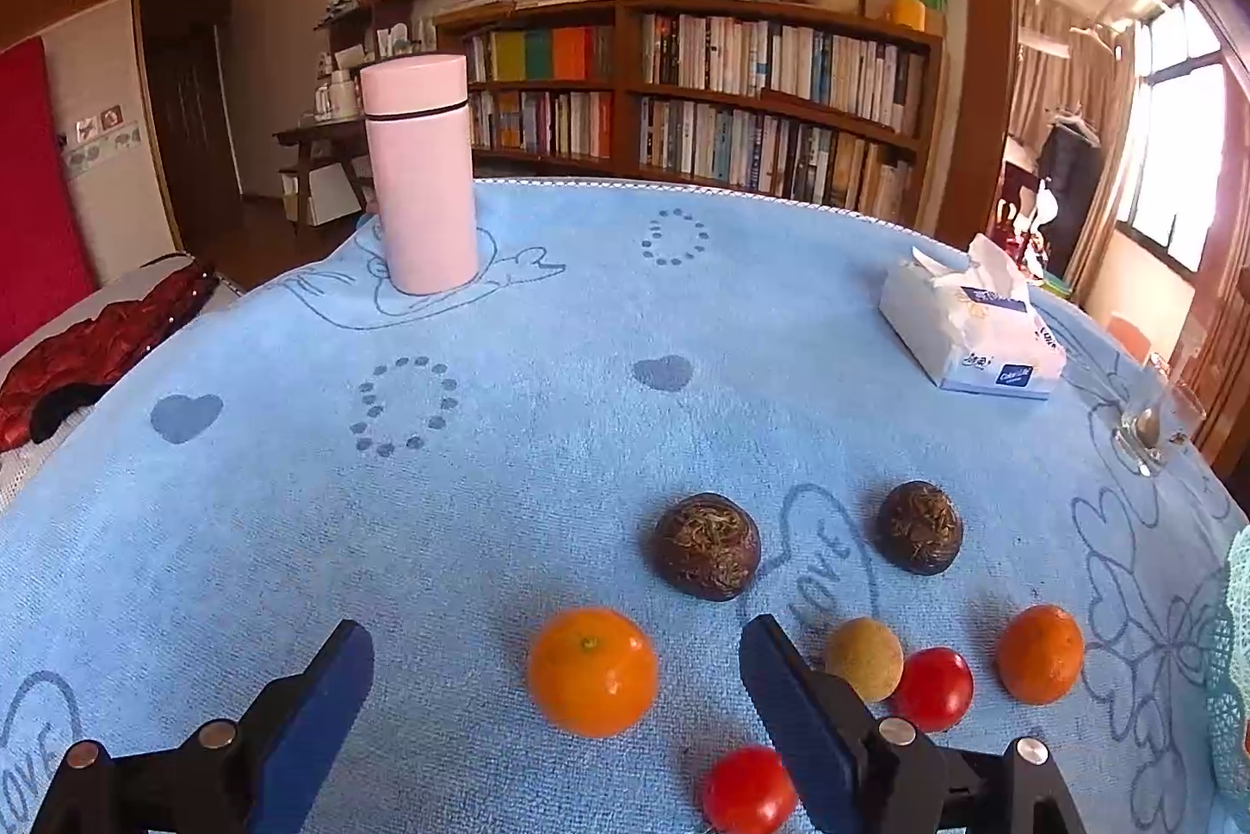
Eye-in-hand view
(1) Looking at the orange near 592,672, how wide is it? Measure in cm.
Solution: The orange near 592,672: about 3.5 cm.
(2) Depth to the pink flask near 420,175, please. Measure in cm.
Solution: 27.3 cm from the camera.
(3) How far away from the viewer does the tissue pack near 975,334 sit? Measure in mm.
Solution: Its depth is about 232 mm.
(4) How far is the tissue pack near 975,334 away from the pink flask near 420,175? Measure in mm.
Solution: Estimated: 346 mm.
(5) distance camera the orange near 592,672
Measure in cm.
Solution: I'd say 12.5 cm.
